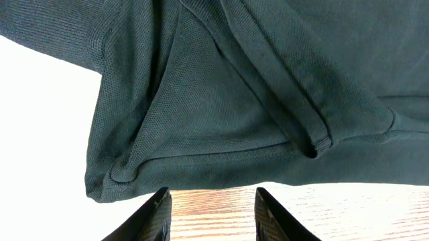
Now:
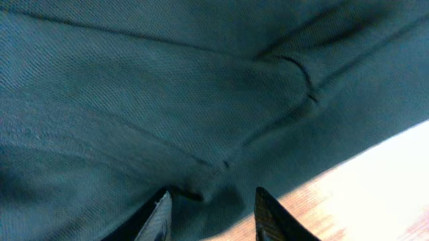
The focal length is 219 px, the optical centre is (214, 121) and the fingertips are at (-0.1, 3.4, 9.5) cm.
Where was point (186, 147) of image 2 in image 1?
[325, 117]
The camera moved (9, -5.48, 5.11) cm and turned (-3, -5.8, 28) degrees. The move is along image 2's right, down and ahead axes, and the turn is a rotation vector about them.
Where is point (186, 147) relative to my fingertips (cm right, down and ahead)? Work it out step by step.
Same point in image 1: (325, 117)
Lens distortion: small
Without the rotation = (325, 117) rotated by (3, 5.8, -28) degrees = (336, 45)
Disparity in x = 336 - 186 = 150 px
Pixels from centre = 336 - 214 = 122 px
Depth = (focal length * move right - pixels from centre * move ahead) / disparity = (219 * 9 - 122 * 5.11) / 150 = (1971 - 623.42) / 150 = 1347.58 / 150 = 9.0 cm
Right of the camera = (x - centre x) * depth / focal length = (186 - 214) * 9.0 / 219 = -1.2 cm
Down from the camera = (y - centre y) * depth / focal length = (147 - 121) * 9.0 / 219 = 1.1 cm
Offset = (right, down, depth) - fingertips = (-1.2, 1.1, 9.0) - (-0.1, 3.4, 9.5) = (-1.1, -2.3, -0.5) cm
Is that point where the fingertips would close? no
